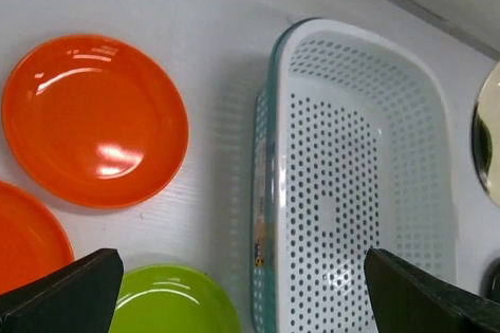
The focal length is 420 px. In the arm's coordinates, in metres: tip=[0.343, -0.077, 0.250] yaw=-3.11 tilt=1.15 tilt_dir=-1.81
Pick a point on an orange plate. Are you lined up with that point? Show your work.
Orange plate: pixel (93, 115)
Going straight down, the gripper lands at: (112, 275)
Offset right in the picture ≈ -0.024 m
Offset up in the picture ≈ 0.136 m
Picture right, in the arm's axes = (cos(yaw), sin(yaw)) = (cos(-3.11), sin(-3.11)) = (-1.000, -0.032)
Picture up, in the arm's axes = (-sin(yaw), cos(yaw)) = (0.032, -1.000)
Move = offset right × picture right + offset up × picture up = -0.024 × (-1.000, -0.032) + 0.136 × (0.032, -1.000) = (0.028, -0.135) m
Target = tip + move = (0.343, -0.077) + (0.028, -0.135) = (0.371, -0.212) m
Length of the move = √(0.028² + (-0.135)²) = 0.138 m
Lined up (within 0.02 m)? 0.138 ≥ 0.02, so no
